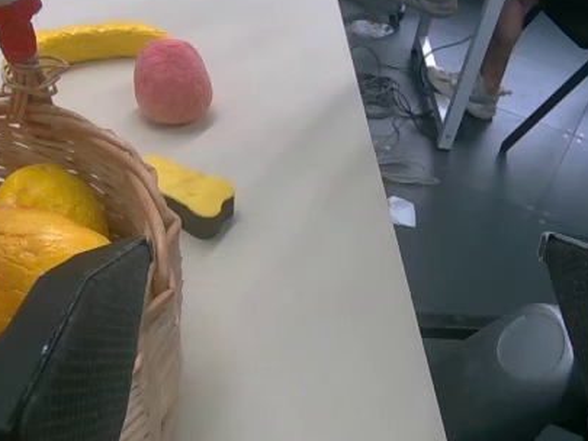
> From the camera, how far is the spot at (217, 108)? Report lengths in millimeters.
471 mm
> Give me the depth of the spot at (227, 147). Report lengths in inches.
17.0 in
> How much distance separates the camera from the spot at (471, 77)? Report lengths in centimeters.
152.8 cm
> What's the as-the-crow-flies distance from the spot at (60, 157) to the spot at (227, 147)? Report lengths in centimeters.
17.4 cm
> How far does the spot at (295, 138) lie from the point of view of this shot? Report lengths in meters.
0.449 m
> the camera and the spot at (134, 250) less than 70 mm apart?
No
